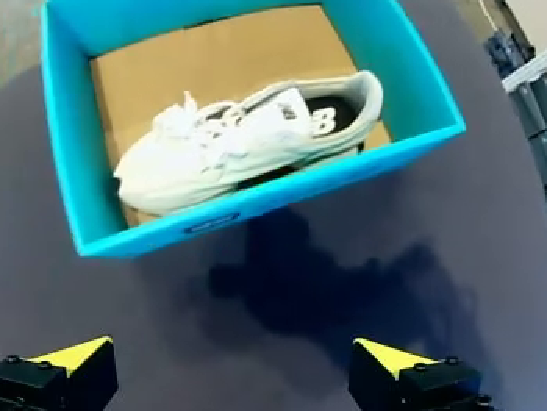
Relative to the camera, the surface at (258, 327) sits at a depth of 36.7 centimetres.
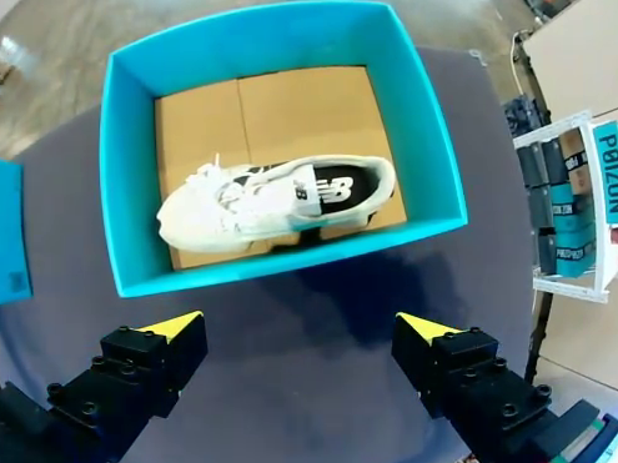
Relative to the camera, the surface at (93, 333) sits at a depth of 33.3 centimetres.
